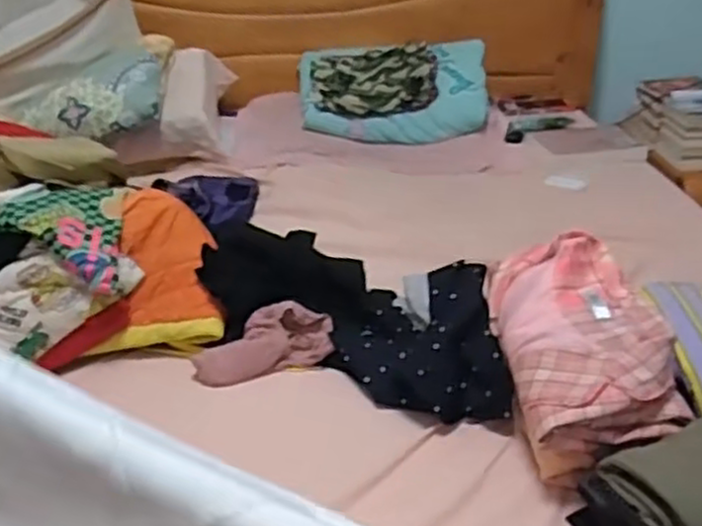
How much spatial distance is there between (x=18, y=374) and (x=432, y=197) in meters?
1.442

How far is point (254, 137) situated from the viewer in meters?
1.947

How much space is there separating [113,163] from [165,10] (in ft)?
2.706

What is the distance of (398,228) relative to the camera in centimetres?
164.1

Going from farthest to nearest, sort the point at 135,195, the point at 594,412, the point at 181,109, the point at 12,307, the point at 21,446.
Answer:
the point at 181,109
the point at 135,195
the point at 12,307
the point at 594,412
the point at 21,446

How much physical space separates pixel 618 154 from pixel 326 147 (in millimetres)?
734

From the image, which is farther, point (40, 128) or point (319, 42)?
point (319, 42)

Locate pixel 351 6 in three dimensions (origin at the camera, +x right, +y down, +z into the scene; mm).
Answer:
(1, -735, 2139)

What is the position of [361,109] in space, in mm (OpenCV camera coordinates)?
(26, -392, 1903)

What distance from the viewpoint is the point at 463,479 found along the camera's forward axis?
0.945m

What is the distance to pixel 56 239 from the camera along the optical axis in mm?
1090

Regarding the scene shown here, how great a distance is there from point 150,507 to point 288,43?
1.920 m

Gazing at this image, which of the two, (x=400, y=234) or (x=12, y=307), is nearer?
(x=12, y=307)

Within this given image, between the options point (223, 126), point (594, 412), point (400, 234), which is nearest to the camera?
point (594, 412)

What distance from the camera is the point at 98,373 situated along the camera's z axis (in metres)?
1.138

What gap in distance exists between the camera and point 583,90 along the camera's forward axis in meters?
2.229

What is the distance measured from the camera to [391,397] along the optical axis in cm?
106.0

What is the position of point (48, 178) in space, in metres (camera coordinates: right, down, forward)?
(-0.498, -0.139, 1.231)

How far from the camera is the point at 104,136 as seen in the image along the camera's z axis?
1704 millimetres

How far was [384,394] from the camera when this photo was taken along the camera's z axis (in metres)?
1.063

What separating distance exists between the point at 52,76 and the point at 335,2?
31.76 inches

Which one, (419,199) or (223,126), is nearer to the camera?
(419,199)

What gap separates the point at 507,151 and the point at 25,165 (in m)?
1.189
